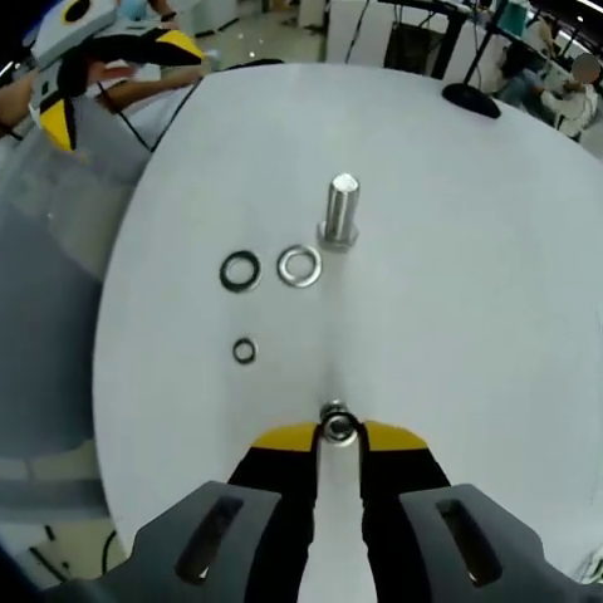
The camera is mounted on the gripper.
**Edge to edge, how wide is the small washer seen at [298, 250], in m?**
0.033 m

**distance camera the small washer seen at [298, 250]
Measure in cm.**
20.6 cm

